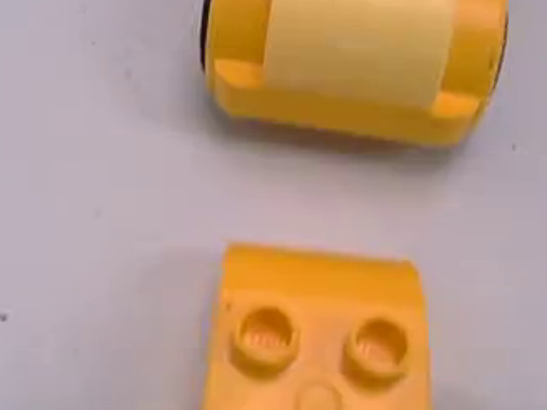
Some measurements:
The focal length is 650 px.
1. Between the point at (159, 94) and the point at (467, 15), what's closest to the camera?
Of the point at (159, 94) and the point at (467, 15), the shallower in depth is the point at (467, 15).
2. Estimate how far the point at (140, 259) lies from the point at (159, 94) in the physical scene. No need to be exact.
The straight-line distance between the point at (159, 94) and the point at (140, 259) is 4 cm.
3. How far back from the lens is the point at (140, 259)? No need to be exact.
The range from the camera to the point at (140, 259) is 12 cm.
